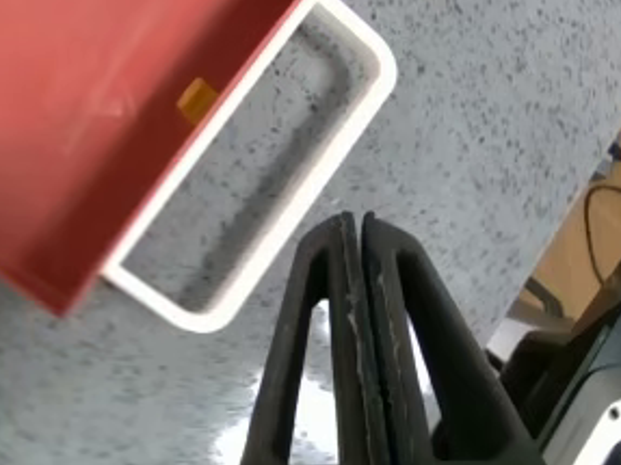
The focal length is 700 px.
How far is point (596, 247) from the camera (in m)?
1.291
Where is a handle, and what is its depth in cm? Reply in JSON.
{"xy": [208, 319], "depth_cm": 27.5}
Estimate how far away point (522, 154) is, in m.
0.356
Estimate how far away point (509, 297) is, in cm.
35.1
